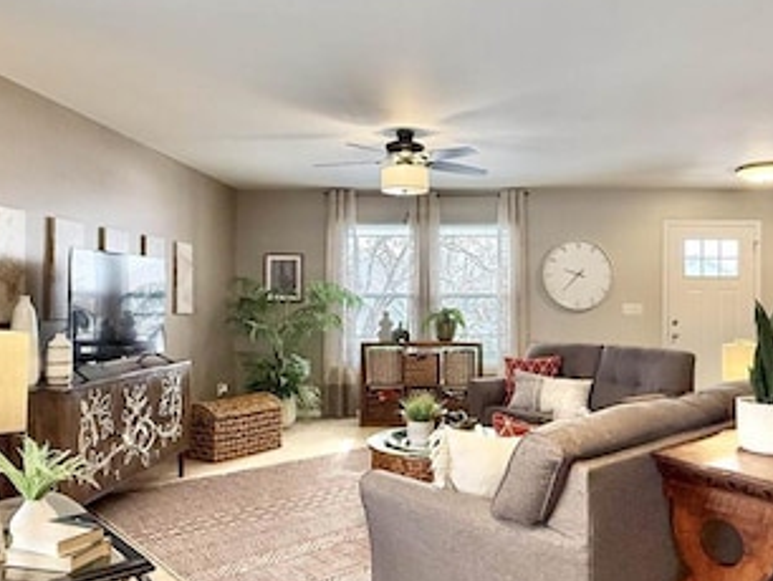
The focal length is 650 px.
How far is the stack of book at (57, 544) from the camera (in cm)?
183.8
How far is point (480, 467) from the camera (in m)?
2.184
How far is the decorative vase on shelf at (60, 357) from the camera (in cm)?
346.5
